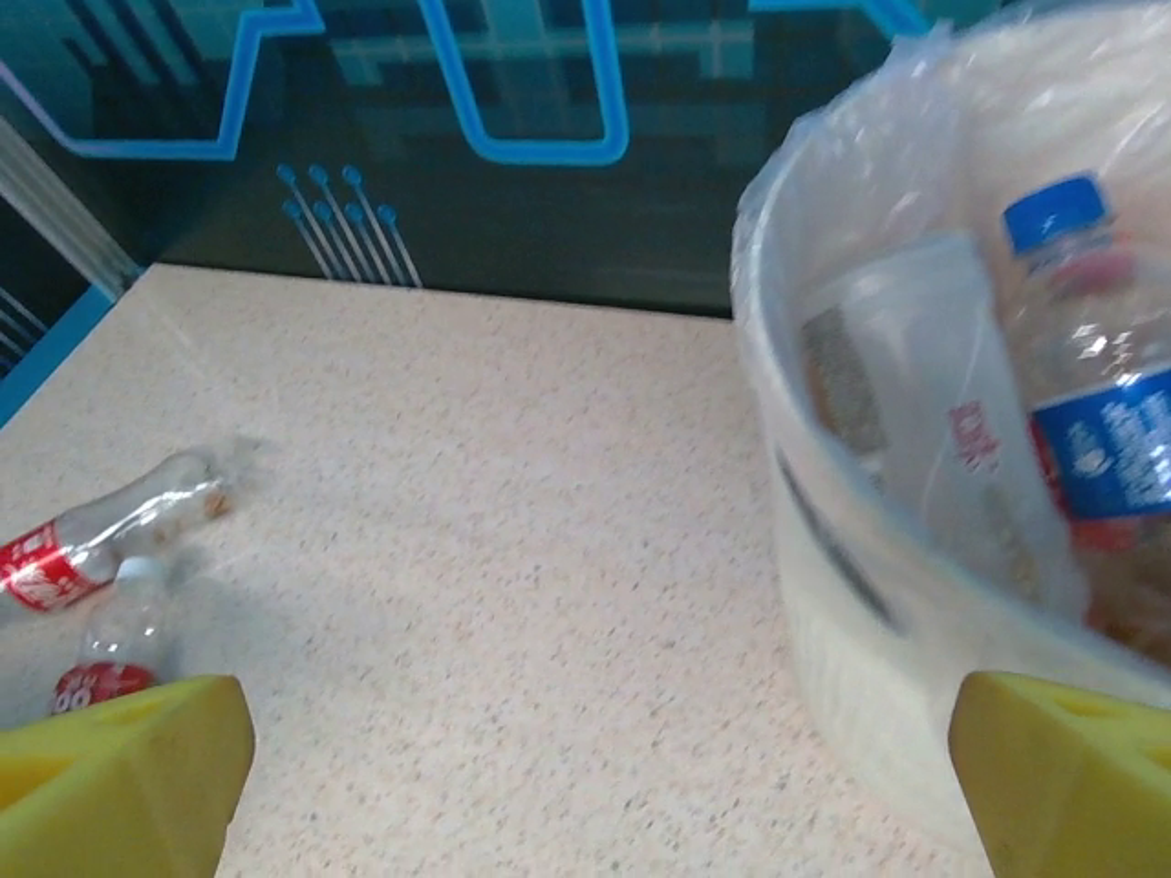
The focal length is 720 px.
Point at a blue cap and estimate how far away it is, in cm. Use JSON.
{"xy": [1071, 205], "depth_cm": 24.2}
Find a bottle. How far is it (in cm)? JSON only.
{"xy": [123, 650], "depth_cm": 49.8}
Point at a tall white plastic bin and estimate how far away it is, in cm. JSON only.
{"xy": [974, 119], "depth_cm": 27.0}
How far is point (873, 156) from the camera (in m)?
0.25
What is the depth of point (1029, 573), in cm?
23.4
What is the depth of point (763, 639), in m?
0.45
